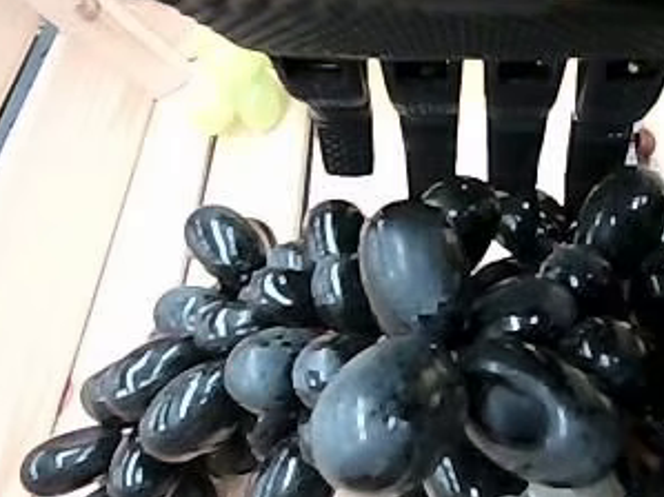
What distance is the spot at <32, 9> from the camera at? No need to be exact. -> 15 inches from the camera.
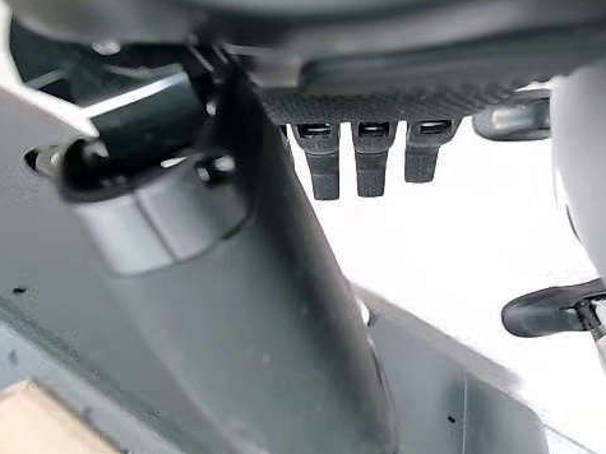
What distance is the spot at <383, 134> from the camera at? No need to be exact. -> 5 inches from the camera.
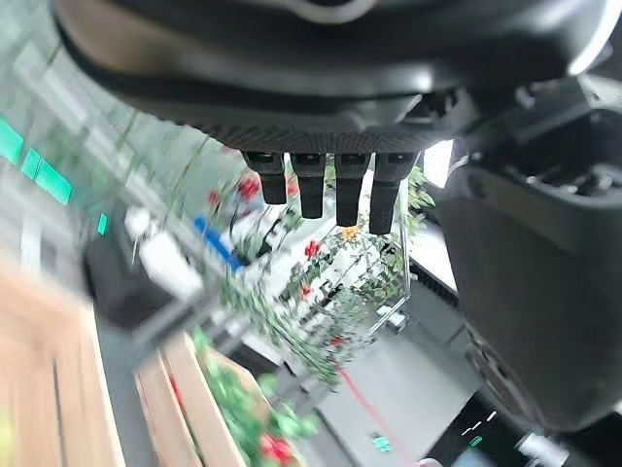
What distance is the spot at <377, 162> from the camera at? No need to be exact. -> 4 inches from the camera.
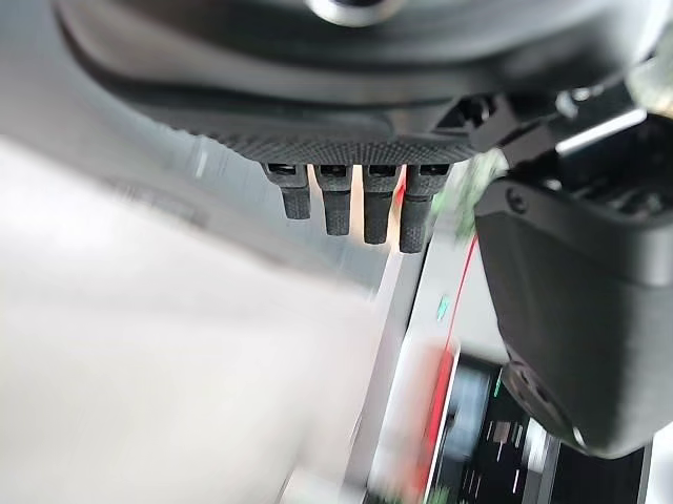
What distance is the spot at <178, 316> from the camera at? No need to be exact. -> 36 inches from the camera.
